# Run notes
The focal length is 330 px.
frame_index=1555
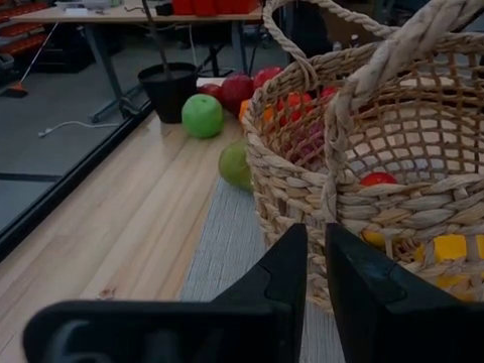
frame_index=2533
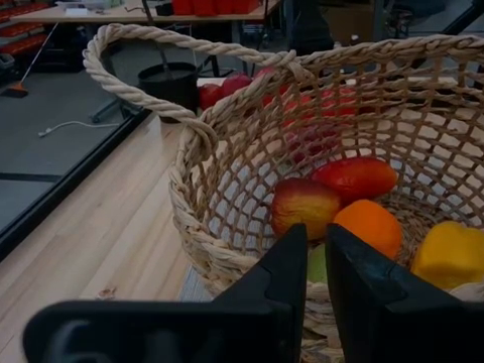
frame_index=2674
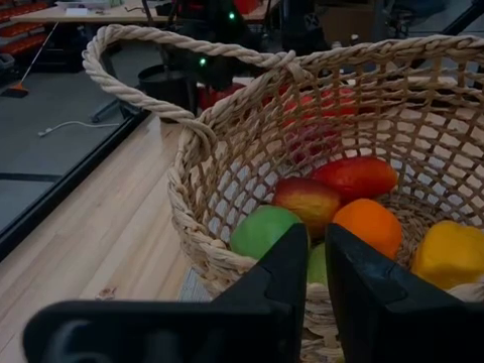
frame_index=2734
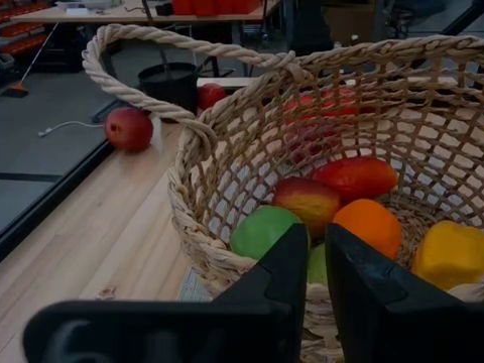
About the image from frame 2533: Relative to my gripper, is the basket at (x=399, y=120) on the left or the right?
Right.

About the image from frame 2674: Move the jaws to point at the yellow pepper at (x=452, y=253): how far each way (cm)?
13.3 centimeters to the right; 10.1 centimeters down.

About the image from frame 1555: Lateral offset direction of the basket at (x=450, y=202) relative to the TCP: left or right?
Right.

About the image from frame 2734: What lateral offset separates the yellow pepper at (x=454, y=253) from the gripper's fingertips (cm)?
13.5 centimeters to the right.

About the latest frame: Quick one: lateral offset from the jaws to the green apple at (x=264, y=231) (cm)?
3.5 centimeters to the left.

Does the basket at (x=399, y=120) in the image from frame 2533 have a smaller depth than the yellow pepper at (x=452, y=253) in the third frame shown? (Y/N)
N.

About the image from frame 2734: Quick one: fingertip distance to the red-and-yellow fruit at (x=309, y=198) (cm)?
About 21.5 centimeters.

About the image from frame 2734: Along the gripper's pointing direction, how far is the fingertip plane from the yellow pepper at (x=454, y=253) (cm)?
About 15.6 centimeters.

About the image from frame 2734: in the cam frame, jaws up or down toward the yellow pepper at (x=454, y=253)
Down.

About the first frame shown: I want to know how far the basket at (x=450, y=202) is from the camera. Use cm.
About 17.1 centimeters.

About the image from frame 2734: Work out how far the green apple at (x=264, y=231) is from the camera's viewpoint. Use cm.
About 30.2 centimeters.

